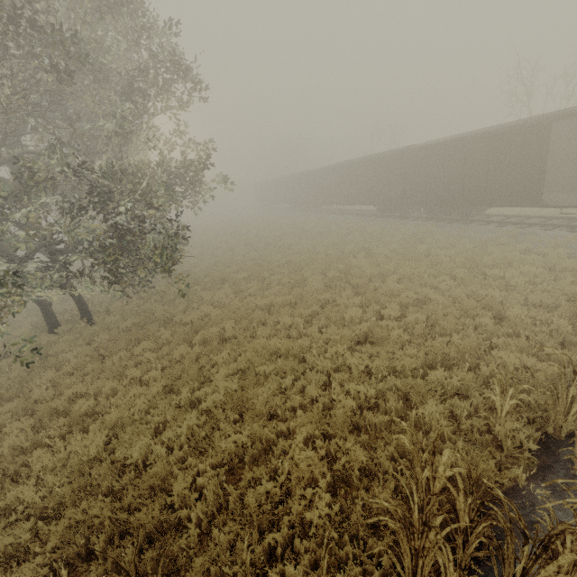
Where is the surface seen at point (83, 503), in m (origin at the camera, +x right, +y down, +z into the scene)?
(-3.26, 3.42, 4.58)

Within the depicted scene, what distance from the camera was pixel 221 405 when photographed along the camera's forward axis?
21.5ft

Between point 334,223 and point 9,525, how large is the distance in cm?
2566

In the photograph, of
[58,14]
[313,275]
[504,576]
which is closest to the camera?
[504,576]

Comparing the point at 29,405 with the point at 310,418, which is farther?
the point at 29,405

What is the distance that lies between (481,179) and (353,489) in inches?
653

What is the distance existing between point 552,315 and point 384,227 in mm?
14818

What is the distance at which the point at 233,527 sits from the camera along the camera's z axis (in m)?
4.37

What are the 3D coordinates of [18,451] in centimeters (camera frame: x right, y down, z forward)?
(-591, 356, 631)

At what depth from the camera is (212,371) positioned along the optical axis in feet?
26.3

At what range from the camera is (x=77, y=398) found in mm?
8430

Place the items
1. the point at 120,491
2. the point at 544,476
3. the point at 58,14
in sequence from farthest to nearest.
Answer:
the point at 58,14
the point at 120,491
the point at 544,476

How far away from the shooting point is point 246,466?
17.3ft

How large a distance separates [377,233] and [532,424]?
16.4 meters

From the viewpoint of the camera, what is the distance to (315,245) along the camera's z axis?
2016 cm

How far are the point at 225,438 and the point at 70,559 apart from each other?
2.68 meters

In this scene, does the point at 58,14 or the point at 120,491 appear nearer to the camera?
the point at 120,491

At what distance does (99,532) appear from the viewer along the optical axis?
4410 mm

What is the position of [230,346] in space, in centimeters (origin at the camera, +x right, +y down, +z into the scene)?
(-183, 183, 907)

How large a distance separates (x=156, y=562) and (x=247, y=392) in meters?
3.38

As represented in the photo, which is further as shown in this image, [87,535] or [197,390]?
[197,390]

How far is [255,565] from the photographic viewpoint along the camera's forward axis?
12.7 ft

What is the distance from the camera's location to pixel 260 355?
27.7 ft
